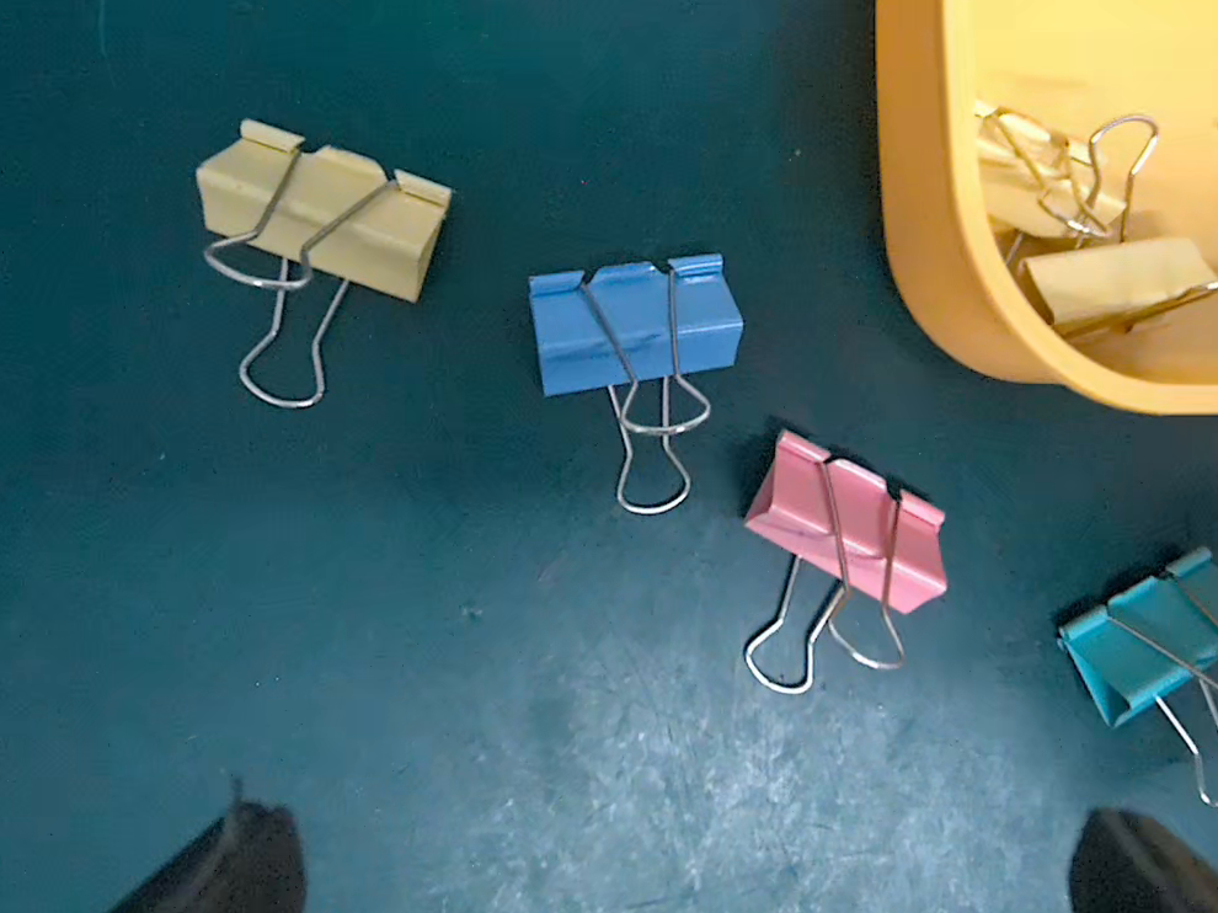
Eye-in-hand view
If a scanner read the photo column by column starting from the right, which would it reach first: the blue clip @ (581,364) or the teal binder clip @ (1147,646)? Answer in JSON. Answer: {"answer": "the teal binder clip"}
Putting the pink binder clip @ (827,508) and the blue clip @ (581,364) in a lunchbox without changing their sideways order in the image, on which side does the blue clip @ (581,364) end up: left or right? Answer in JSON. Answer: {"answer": "left"}
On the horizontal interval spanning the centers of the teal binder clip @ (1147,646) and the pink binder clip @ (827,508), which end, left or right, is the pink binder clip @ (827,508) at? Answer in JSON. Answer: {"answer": "left"}
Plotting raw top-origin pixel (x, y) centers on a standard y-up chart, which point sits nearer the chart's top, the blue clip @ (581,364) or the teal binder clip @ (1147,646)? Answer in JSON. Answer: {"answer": "the teal binder clip"}
